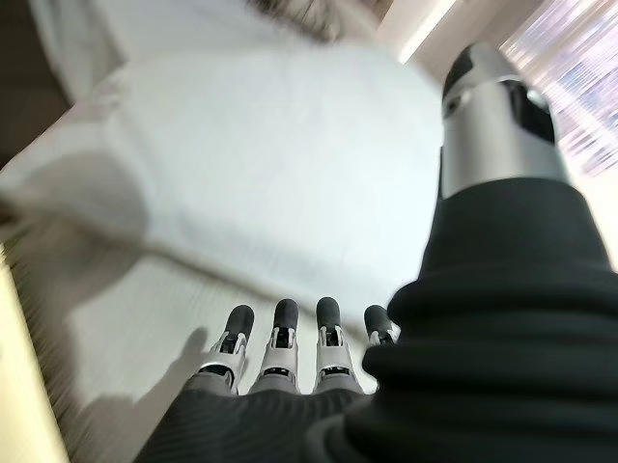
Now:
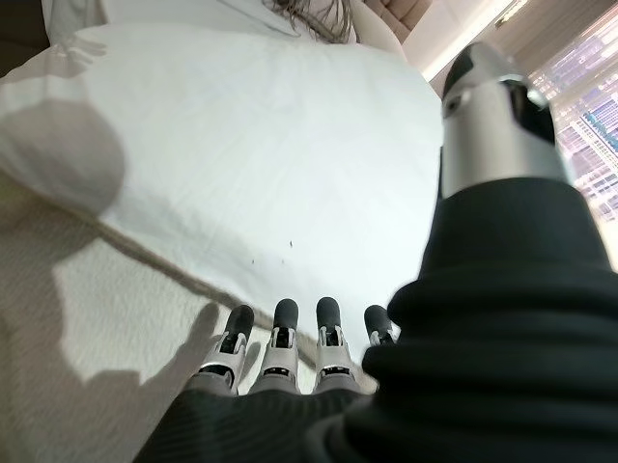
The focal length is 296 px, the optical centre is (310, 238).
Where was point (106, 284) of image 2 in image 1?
[184, 302]
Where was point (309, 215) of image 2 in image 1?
[348, 217]
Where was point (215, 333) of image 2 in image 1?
hidden
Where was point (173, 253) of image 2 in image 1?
[241, 267]
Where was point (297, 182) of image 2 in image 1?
[332, 189]
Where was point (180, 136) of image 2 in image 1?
[227, 162]
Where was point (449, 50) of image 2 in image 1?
[420, 29]
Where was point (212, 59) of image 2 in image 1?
[234, 83]
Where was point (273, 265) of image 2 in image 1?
[330, 267]
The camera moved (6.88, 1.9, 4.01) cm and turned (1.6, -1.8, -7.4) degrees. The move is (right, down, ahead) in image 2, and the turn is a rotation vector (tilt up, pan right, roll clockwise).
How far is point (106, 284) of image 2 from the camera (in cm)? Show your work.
In image 1: (184, 302)
Lens distortion: small
Corrected for the turn = (184, 302) rotated by (-1.6, 1.8, 7.4) degrees = (187, 294)
Shift in x = 187 − 106 = 81 px
Pixels from centre = 187 − 310 = -123 px
Depth = (focal length × move right − pixels from centre × move ahead) ÷ shift = (296 × 6.88 − (-123) × 4.01) ÷ 81 = (2036.48 − (-493.23)) ÷ 81 = 2529.71 ÷ 81 = 31.2 cm
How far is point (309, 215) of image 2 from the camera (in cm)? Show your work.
In image 1: (348, 217)
Lens distortion: small
Corrected for the turn = (348, 217) rotated by (-1.6, 1.8, 7.4) degrees = (359, 231)
Shift in x = 359 − 309 = 50 px
Pixels from centre = 359 − 310 = 49 px
Depth = (focal length × move right − pixels from centre × move ahead) ÷ shift = (296 × 6.88 − 49 × 4.01) ÷ 50 = (2036.48 − 196.49) ÷ 50 = 1839.99 ÷ 50 = 36.8 cm
